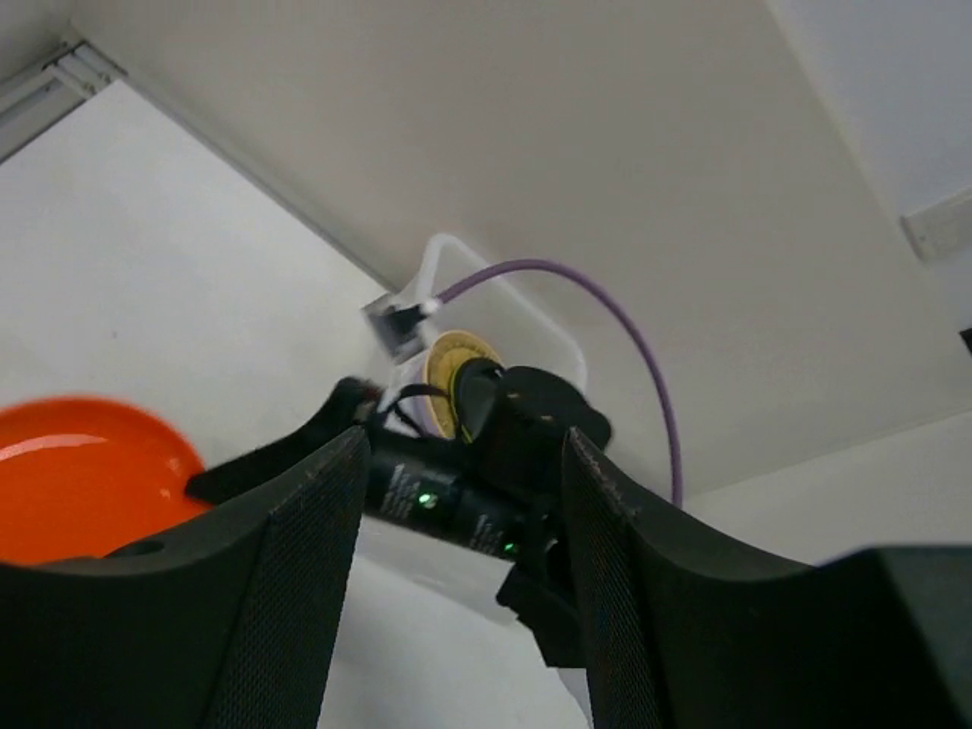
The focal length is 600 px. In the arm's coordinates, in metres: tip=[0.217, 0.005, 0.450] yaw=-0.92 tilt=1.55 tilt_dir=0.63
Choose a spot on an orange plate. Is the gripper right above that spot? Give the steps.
Orange plate: pixel (96, 471)
Going straight down, the gripper lands at: (10, 678)
Offset right in the picture ≈ -0.033 m (as if seen from straight overhead; perspective puts the point's pixel right of the landing spot)
Offset up in the picture ≈ 0.074 m
Picture right, in the arm's axes = (cos(yaw), sin(yaw)) = (cos(-0.92), sin(-0.92)) = (0.606, -0.796)
Picture up, in the arm's axes = (-sin(yaw), cos(yaw)) = (0.796, 0.606)
Move = offset right × picture right + offset up × picture up = -0.033 × (0.606, -0.796) + 0.074 × (0.796, 0.606) = (0.039, 0.071) m
Target = tip + move = (0.217, 0.005) + (0.039, 0.071) = (0.256, 0.076) m
Length of the move = √(0.039² + 0.071²) = 0.081 m
Lined up (within 0.02 m)? 0.081 ≥ 0.02, so no
